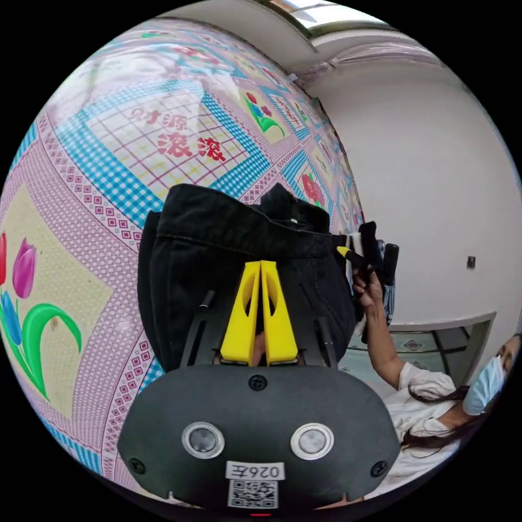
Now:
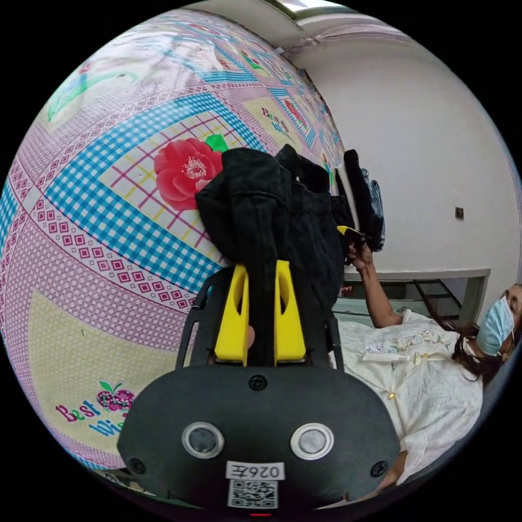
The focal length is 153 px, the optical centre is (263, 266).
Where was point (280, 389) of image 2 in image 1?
on the gripper
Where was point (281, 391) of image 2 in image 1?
on the gripper
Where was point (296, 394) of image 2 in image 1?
on the gripper
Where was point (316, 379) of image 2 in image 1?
on the gripper
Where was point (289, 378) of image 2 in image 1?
on the gripper
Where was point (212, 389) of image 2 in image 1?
on the gripper
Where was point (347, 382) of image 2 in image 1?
on the gripper
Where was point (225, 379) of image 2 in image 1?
on the gripper
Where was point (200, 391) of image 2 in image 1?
on the gripper
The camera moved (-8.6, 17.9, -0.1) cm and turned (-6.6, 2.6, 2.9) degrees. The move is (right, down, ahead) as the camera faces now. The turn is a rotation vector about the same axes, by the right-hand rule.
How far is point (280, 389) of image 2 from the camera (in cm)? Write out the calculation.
Same point in image 1: it moves with the camera, so can't triangulate
Estimated depth: about 4.3 cm
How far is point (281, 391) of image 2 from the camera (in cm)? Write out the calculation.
Same point in image 1: it moves with the camera, so can't triangulate
Estimated depth: about 4.3 cm
